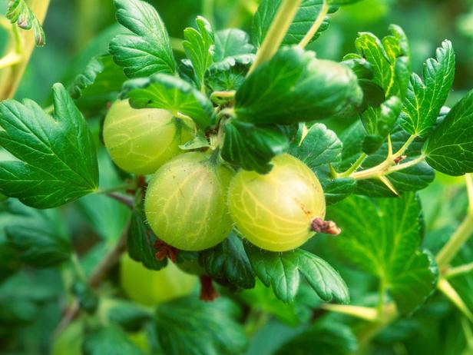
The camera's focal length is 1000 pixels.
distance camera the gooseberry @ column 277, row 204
184 millimetres
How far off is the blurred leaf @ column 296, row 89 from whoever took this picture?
175 millimetres
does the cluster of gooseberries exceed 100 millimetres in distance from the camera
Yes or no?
Yes
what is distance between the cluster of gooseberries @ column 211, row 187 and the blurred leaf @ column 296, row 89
28 millimetres
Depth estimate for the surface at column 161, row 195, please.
193 millimetres
